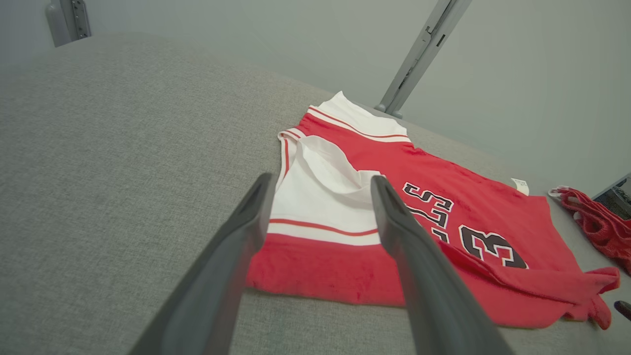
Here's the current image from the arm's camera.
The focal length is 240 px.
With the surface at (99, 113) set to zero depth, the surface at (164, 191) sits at -3 cm.
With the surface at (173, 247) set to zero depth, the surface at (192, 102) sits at 11 cm.
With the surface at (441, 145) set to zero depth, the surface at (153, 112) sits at -19 cm.
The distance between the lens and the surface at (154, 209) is 18 cm.
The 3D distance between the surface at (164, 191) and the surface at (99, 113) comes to 12 cm.
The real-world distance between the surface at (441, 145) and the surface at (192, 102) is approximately 41 cm.
